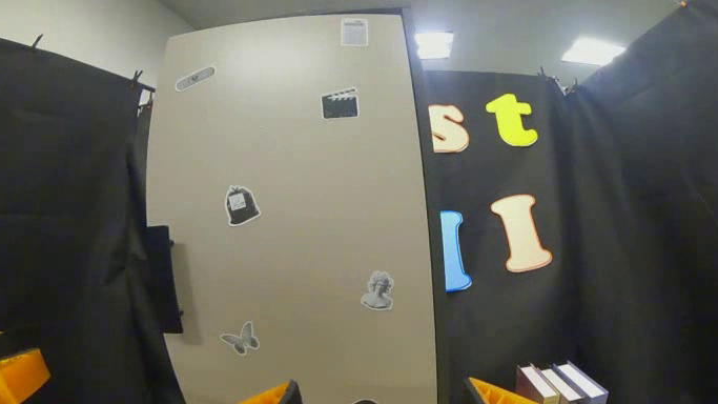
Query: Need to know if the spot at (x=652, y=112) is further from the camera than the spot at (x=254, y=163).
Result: yes
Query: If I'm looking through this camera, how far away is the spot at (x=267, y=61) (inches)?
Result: approx. 13.2 in
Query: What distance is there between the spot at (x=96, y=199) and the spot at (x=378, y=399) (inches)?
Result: approx. 34.2 in
